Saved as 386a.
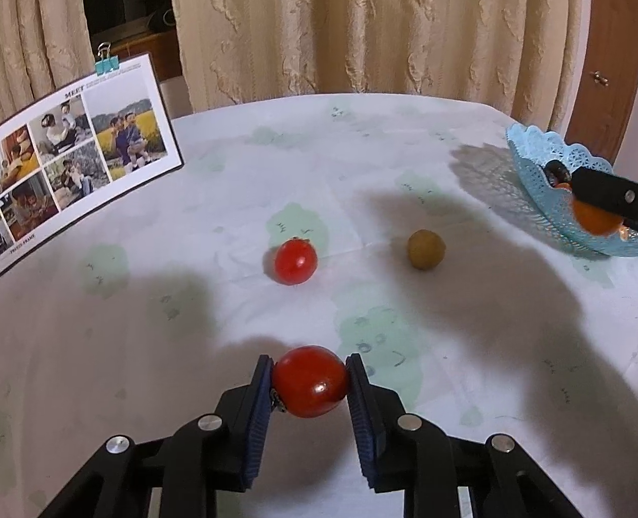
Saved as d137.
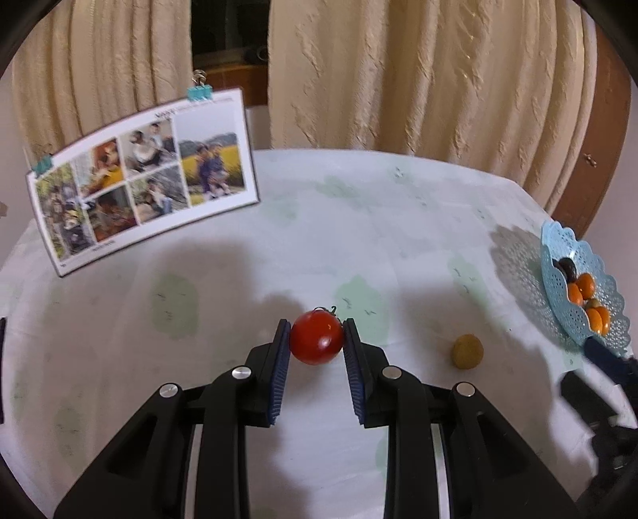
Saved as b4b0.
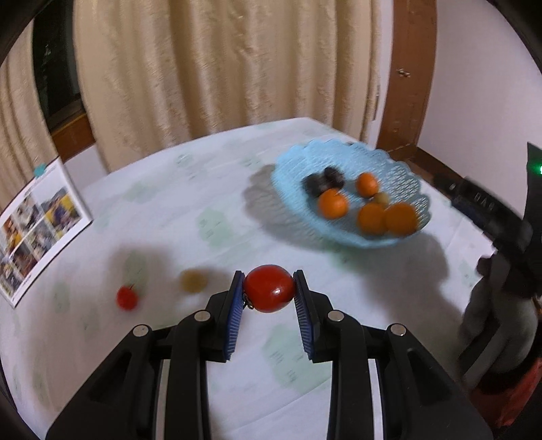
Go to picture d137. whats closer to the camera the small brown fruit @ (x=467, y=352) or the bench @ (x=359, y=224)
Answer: The small brown fruit.
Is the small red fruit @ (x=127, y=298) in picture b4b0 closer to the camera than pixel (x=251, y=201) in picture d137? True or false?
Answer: True.
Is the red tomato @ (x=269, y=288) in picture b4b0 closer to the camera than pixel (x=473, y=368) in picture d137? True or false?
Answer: True.
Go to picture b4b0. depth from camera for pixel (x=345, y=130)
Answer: About 871mm.
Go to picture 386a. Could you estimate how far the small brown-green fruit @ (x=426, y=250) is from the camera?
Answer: About 189mm.
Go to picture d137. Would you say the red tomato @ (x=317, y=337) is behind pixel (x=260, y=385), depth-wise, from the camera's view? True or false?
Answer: True.
